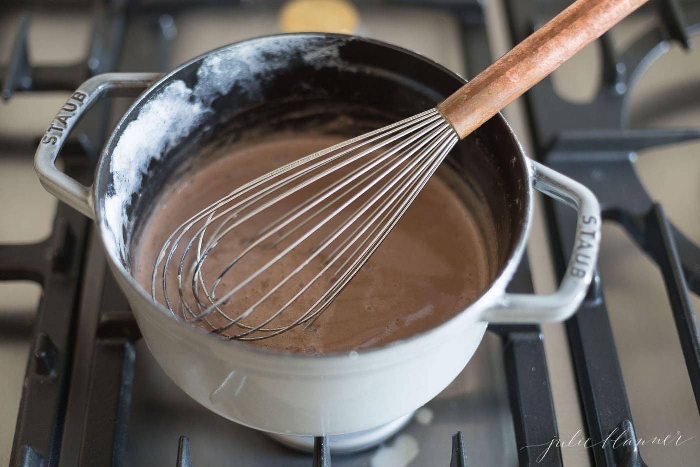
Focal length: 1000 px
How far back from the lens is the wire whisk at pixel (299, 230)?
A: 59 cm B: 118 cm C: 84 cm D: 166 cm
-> A
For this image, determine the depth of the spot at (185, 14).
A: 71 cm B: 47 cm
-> A
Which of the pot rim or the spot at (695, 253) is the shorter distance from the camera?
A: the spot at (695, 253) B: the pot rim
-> B
